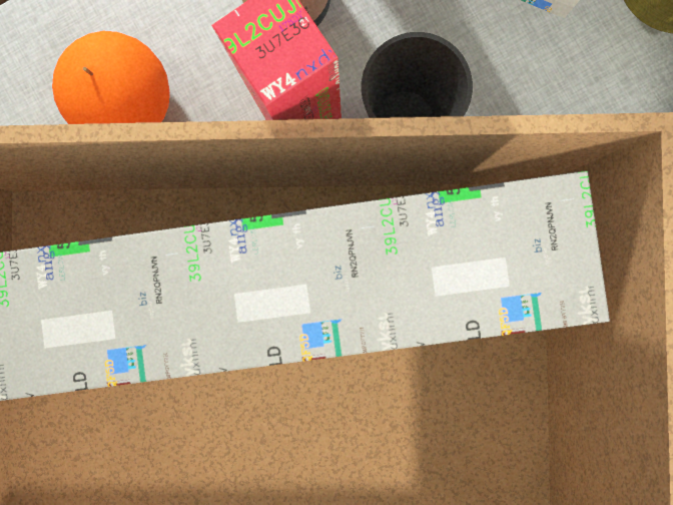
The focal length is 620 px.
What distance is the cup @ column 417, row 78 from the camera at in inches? approximately 16.6 inches
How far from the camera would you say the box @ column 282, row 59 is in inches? approximately 10.4 inches
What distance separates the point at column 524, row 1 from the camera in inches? approximately 17.6 inches
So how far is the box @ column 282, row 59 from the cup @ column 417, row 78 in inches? approximately 7.1 inches
